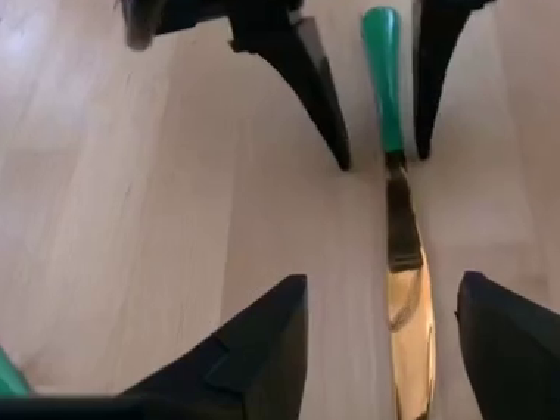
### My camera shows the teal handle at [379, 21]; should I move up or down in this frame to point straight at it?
Up, toward the teal handle at [379, 21].

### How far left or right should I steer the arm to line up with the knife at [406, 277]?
About 1.8 cm to the right, I think.

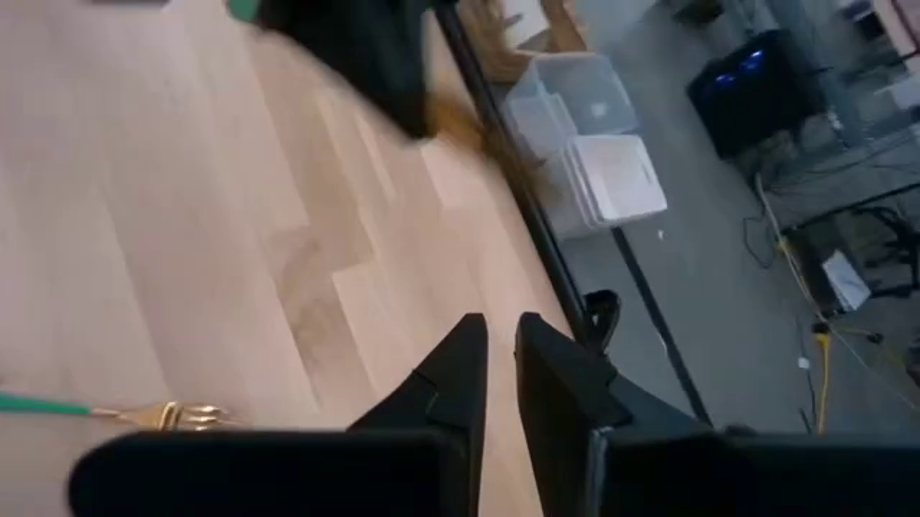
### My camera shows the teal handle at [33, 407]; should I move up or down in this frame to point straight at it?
Down, toward the teal handle at [33, 407].

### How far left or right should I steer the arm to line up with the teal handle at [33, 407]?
About 27.8 cm to the left, I think.

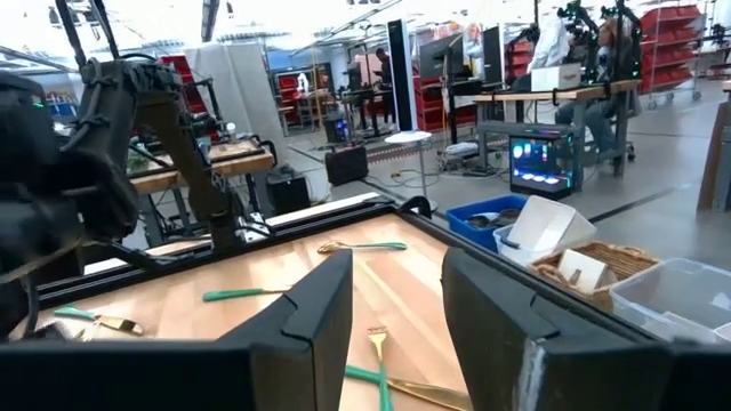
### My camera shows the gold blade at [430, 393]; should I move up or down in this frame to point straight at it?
Down, toward the gold blade at [430, 393].

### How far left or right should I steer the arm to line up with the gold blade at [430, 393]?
About 5.2 cm to the right, I think.

